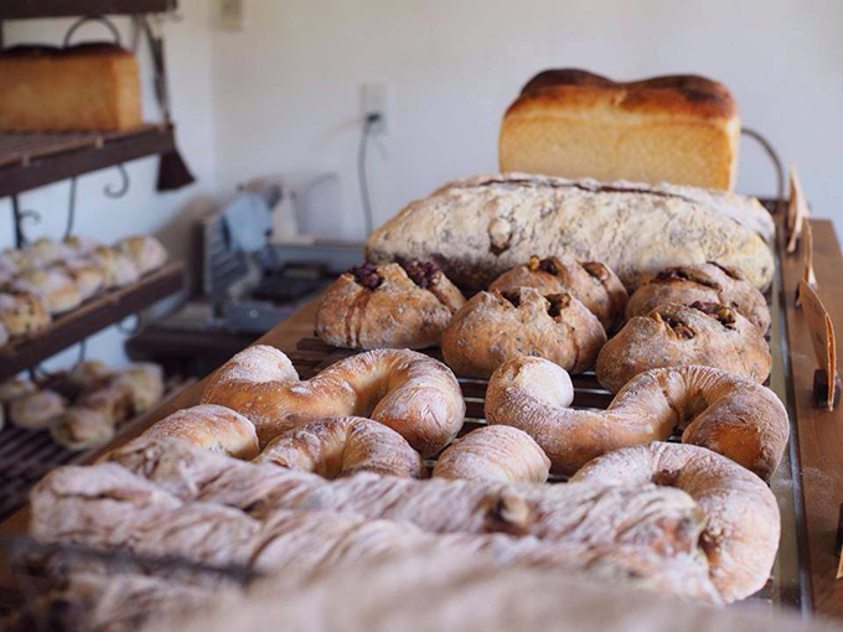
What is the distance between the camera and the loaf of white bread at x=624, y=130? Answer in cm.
150.5 cm.
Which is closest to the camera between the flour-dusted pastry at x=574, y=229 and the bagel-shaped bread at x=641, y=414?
The bagel-shaped bread.
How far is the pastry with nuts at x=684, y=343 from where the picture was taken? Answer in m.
1.045 m.
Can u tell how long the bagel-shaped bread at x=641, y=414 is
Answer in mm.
189 mm.
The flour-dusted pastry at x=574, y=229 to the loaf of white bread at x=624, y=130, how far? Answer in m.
0.293 m.
